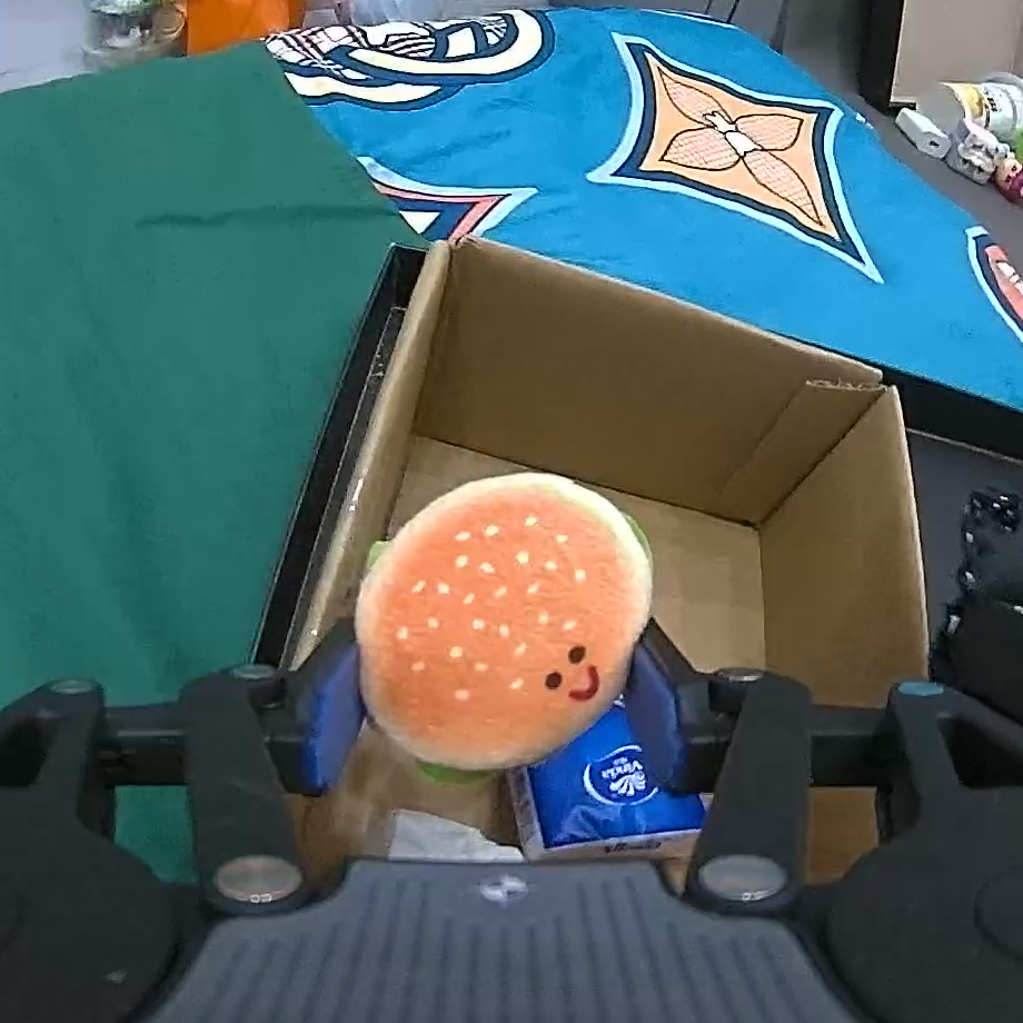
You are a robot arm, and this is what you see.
Imagine someone sliding the cardboard box at (x=760, y=463) over to the orange hamburger plush at (x=499, y=618). Right or left, in the image?
left
At a 66 millimeters opening, is the orange hamburger plush at (x=499, y=618) too wide for the gripper fingers? (yes/no)
no
Where is the blue tissue pack at (x=593, y=798) relative to the cardboard box at (x=760, y=463) in the image, left or right?
left
Judging by depth from the camera, is the orange hamburger plush at (x=499, y=618) farther or closer than the blue patterned cloth at (x=661, y=151)?
closer
From the camera's view, compared with the orange hamburger plush at (x=499, y=618), is the blue patterned cloth at (x=661, y=151) right or left?
right
